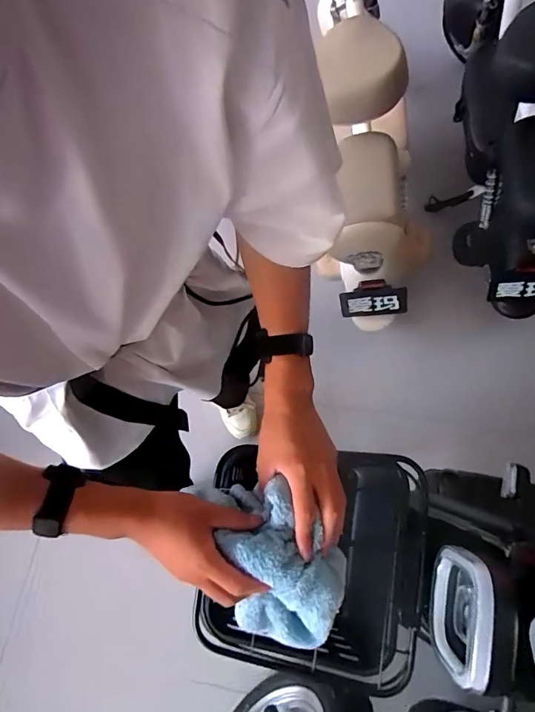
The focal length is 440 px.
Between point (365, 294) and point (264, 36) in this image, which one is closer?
point (264, 36)

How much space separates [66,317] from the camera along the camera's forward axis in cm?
30.5

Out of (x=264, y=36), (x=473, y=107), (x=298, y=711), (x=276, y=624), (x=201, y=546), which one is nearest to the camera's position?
(x=264, y=36)

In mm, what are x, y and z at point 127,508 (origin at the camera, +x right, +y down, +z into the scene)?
(-128, 139, 404)

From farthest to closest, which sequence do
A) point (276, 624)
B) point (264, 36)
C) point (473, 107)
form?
point (473, 107), point (276, 624), point (264, 36)

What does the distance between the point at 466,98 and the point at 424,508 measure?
1.40m

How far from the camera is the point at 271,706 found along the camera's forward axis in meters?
1.00

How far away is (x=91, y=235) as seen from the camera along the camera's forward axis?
10.73 inches

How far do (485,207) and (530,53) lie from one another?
0.37 metres

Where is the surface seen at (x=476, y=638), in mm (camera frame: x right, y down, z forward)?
(217, 294, 460)

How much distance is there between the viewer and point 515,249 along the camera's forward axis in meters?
1.17

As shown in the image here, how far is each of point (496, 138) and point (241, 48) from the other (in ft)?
4.26

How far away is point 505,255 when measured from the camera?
1.20 metres

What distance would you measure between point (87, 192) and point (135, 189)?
30mm

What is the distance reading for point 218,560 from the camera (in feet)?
1.31

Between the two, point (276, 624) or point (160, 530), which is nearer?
point (160, 530)

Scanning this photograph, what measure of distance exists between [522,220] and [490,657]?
1.04m

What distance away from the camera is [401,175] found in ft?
3.67

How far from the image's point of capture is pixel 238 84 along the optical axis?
24.2 centimetres

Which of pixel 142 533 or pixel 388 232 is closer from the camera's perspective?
pixel 142 533

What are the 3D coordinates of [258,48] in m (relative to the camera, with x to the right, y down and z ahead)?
(-0.005, -0.162, 0.233)

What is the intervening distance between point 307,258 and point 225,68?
0.20 m

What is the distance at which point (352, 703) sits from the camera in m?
0.96
